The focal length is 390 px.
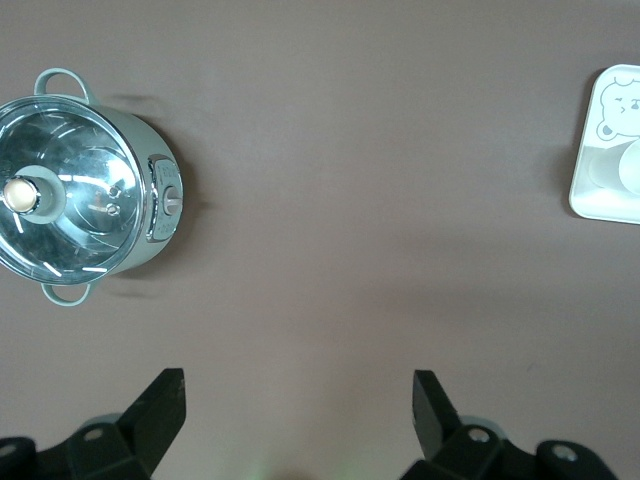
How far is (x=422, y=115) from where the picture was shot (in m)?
0.582

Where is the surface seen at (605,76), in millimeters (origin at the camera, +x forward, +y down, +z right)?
(555, -242, 408)

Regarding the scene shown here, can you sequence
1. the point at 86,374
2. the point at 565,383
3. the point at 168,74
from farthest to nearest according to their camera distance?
the point at 86,374, the point at 565,383, the point at 168,74

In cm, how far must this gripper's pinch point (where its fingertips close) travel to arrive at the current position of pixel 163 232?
44.8

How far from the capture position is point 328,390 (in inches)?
25.94

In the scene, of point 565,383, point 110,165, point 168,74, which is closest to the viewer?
point 110,165

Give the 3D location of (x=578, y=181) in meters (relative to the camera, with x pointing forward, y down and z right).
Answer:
(0.576, -0.094, 0.383)

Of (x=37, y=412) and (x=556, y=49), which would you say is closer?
(x=556, y=49)

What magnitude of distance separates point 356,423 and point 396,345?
0.157m

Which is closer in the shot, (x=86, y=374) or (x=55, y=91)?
(x=55, y=91)

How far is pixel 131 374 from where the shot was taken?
0.673m

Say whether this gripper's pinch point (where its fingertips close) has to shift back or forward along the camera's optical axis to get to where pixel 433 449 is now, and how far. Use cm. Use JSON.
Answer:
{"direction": "back", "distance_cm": 4.3}

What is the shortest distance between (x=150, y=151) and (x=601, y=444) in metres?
0.851

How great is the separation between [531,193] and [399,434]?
1.488ft

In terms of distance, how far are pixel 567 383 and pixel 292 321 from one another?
0.466 m

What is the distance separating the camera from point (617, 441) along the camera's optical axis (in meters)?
0.646

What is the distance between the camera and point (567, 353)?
0.627 metres

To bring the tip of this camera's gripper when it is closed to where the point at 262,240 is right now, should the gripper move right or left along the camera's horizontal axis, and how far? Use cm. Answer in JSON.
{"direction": "left", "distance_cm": 8.7}

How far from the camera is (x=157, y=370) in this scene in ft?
2.196

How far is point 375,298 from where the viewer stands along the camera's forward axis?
2.067 ft

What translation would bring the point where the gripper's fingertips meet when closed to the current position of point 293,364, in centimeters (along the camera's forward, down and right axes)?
(49.1, 14.1, -4.0)

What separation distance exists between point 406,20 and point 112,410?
31.80 inches

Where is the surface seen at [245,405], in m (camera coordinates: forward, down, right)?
(0.671, 0.280, -0.135)

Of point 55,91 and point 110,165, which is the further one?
point 55,91

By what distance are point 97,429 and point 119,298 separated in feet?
2.028

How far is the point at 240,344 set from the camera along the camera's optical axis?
65.4 cm

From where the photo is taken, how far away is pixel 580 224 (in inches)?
23.43
